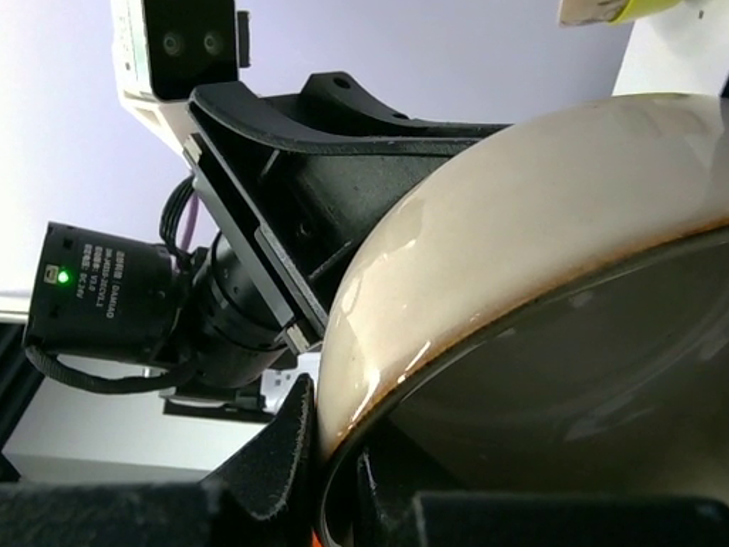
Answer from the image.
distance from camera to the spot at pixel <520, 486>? Approx. 0.165 meters.
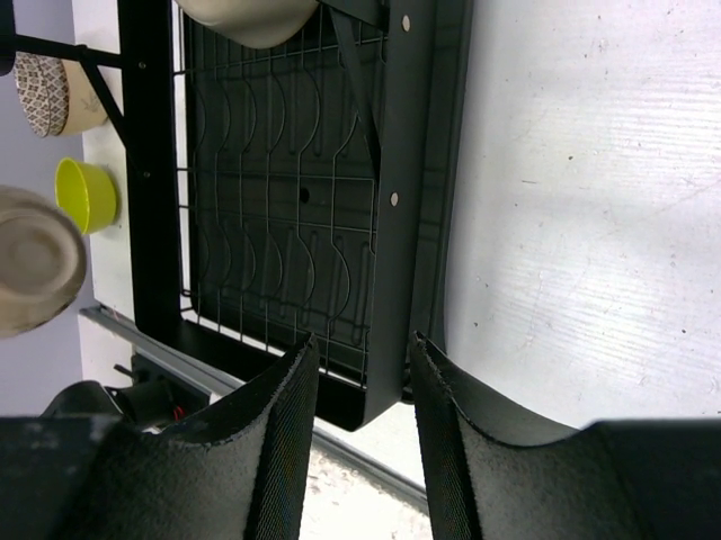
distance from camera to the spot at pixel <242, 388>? Approx. 0.098 meters.
